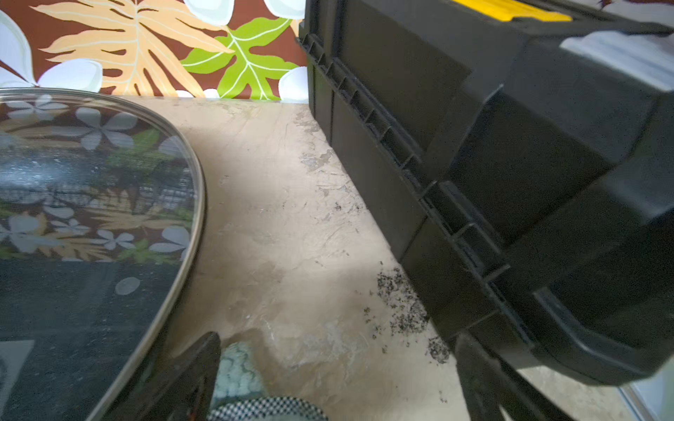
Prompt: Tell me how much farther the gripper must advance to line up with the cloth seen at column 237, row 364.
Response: Roughly 3.6 cm

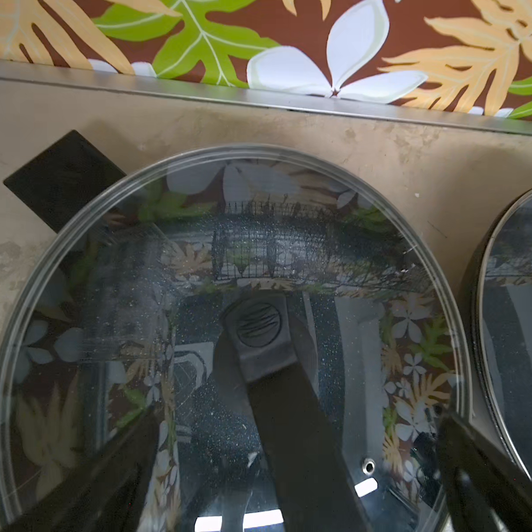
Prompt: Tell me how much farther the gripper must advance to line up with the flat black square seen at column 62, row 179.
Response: Roughly 18.7 cm

